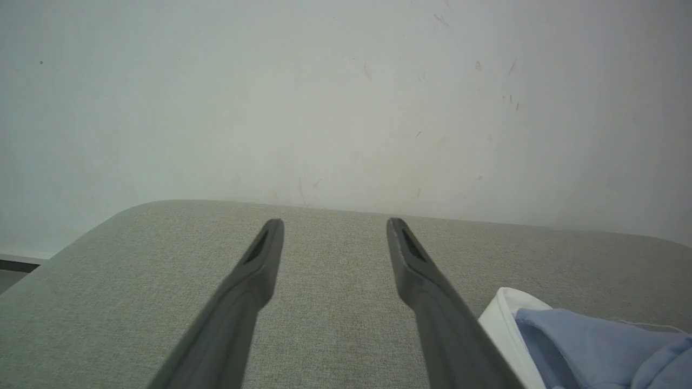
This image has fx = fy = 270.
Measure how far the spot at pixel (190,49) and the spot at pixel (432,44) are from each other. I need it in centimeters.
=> 43.8 cm.
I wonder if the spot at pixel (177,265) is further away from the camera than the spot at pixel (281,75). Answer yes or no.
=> No.
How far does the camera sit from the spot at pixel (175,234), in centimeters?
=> 36.5 cm.
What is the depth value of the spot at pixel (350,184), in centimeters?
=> 59.1 cm.
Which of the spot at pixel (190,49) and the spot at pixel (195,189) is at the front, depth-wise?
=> The spot at pixel (190,49).
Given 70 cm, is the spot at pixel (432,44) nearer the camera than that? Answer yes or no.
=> Yes.
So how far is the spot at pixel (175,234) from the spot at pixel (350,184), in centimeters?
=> 34.3 cm.
